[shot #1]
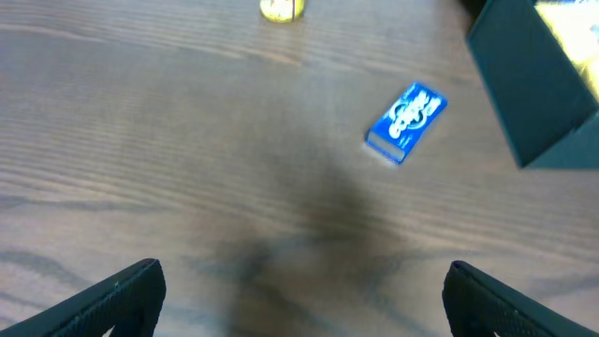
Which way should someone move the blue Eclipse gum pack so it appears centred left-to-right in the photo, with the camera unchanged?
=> left
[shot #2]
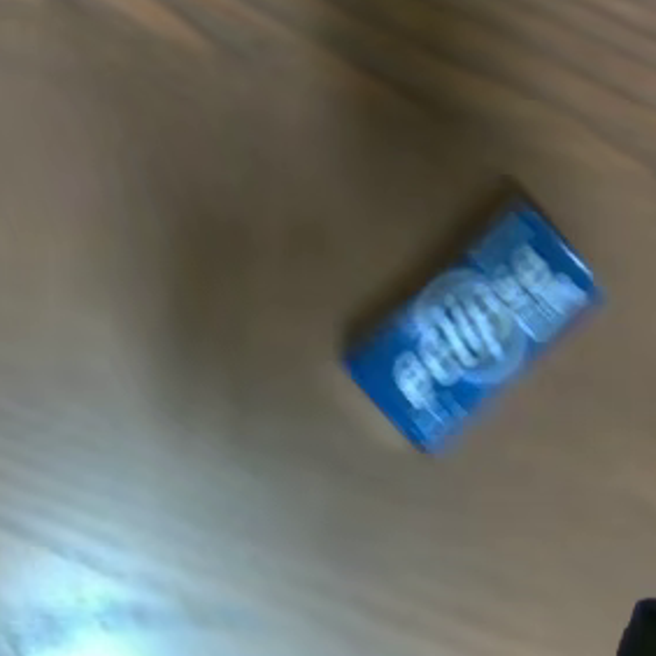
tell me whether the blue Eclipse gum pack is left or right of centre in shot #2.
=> right
